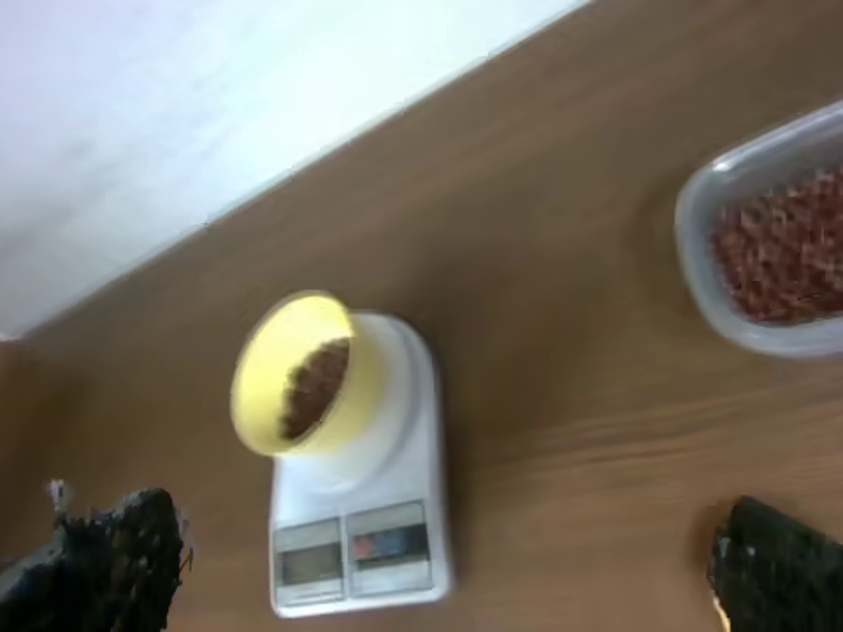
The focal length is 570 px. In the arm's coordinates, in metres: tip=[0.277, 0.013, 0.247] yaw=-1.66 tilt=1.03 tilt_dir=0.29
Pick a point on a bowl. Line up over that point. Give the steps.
Bowl: at (278, 387)
Going straight down, the gripper lands at: (719, 589)
Error right in the picture: about -0.291 m
Error up in the picture: about 0.149 m
Picture right, in the arm's axes = (cos(yaw), sin(yaw)) = (cos(-1.66), sin(-1.66)) = (-0.089, -0.996)
Picture up, in the arm's axes = (-sin(yaw), cos(yaw)) = (0.996, -0.089)
Move = error right * picture right + error up * picture up = -0.291 * (-0.089, -0.996) + 0.149 * (0.996, -0.089) = (0.174, 0.277) m
Target = tip + move = (0.277, 0.013) + (0.174, 0.277) = (0.451, 0.290) m
Length of the move = sqrt(0.174^2 + 0.277^2) = 0.327 m
Lined up before the move (within 0.02 m)? 0.327 >= 0.02, so no
